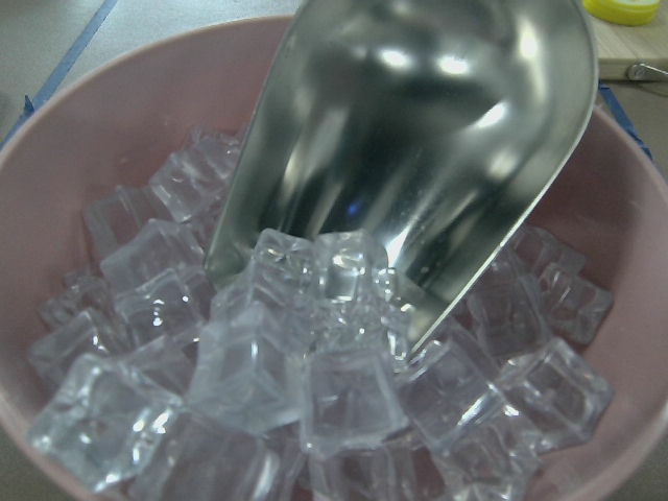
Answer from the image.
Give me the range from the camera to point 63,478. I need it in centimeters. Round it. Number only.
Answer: 10
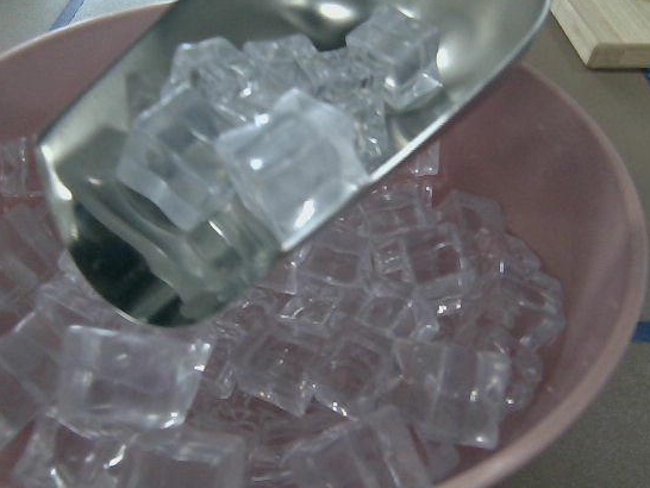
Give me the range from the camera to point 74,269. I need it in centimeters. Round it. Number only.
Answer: 17
